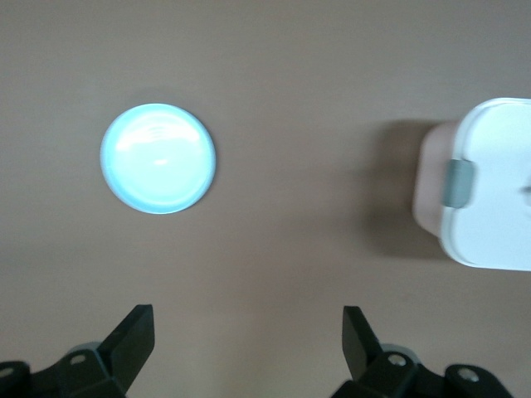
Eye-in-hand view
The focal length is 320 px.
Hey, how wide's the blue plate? 19.1 centimetres
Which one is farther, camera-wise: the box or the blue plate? the blue plate
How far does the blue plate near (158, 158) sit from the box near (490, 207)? 51.5 centimetres
